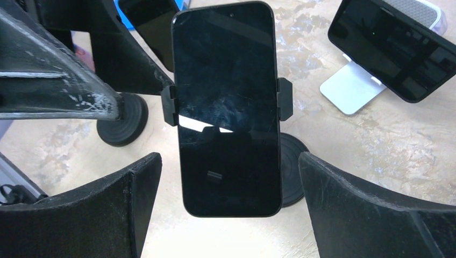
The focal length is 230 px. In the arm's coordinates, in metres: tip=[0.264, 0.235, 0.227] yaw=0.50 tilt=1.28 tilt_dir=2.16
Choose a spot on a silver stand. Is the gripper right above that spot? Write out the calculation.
Silver stand: at (349, 88)
Where the gripper would land: (235, 161)
Offset right in the image ≈ 0.122 m
Offset up in the image ≈ 0.149 m
Image right, in the arm's axes = (cos(yaw), sin(yaw)) = (cos(0.50), sin(0.50)) = (0.878, 0.479)
Image up, in the arm's axes = (-sin(yaw), cos(yaw)) = (-0.479, 0.878)
Move = offset right * image right + offset up * image up = 0.122 * (0.878, 0.479) + 0.149 * (-0.479, 0.878) = (0.036, 0.189) m
Target = tip + move = (0.264, 0.235) + (0.036, 0.189) = (0.300, 0.424) m
Distance to move = sqrt(0.036^2 + 0.189^2) = 0.192 m
Lined up (within 0.02 m)? 0.192 >= 0.02, so no
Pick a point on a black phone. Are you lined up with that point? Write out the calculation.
Black phone: at (226, 107)
Where the gripper would land: (235, 161)
Offset right in the image ≈ -0.002 m
Offset up in the image ≈ 0.034 m
Image right, in the arm's axes = (cos(yaw), sin(yaw)) = (cos(0.50), sin(0.50)) = (0.878, 0.479)
Image up, in the arm's axes = (-sin(yaw), cos(yaw)) = (-0.479, 0.878)
Move = offset right * image right + offset up * image up = -0.002 * (0.878, 0.479) + 0.034 * (-0.479, 0.878) = (-0.018, 0.029) m
Target = tip + move = (0.264, 0.235) + (-0.018, 0.029) = (0.246, 0.264) m
Distance to move = sqrt((-0.018)^2 + 0.029^2) = 0.034 m
Lined up (within 0.02 m)? 0.034 >= 0.02, so no
